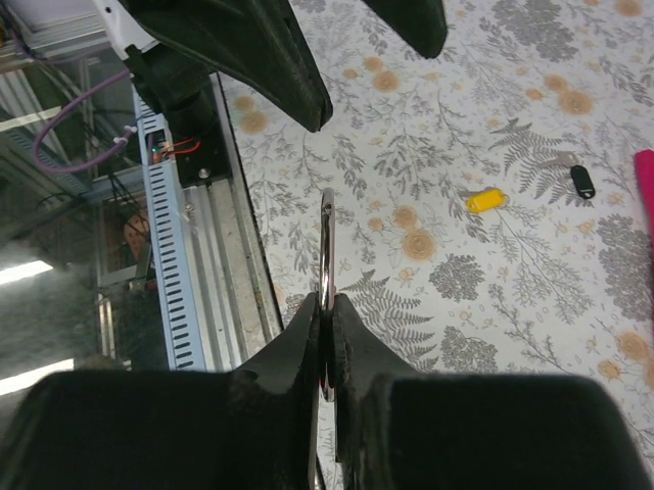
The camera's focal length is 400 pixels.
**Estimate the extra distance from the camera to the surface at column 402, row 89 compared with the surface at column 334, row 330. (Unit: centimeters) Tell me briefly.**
47.2 centimetres, approximately.

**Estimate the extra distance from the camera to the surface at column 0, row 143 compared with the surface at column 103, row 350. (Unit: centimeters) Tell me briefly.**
12.9 centimetres, approximately.

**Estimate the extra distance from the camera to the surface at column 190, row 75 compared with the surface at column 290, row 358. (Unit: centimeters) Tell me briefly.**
36.6 centimetres, approximately.

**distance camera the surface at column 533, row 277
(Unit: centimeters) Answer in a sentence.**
I'd estimate 45.9 centimetres.

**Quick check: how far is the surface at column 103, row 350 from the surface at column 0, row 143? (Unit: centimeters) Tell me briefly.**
Just about 37.9 centimetres.

